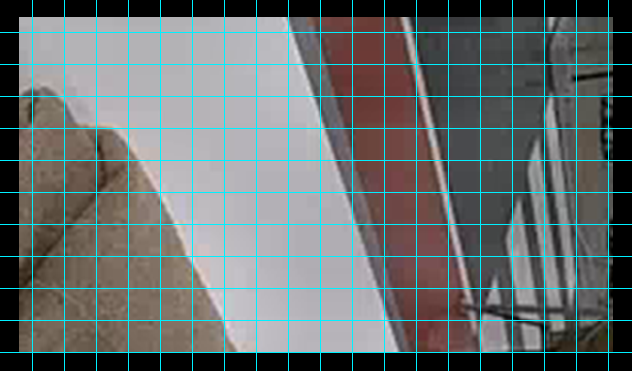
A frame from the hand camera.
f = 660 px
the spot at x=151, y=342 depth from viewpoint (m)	0.3
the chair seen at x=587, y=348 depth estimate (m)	3.4
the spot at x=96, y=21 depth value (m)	0.3
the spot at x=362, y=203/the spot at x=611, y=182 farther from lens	spot at x=611, y=182
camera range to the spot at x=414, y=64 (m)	3.2
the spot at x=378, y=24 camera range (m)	2.9
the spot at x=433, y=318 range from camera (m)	3.2
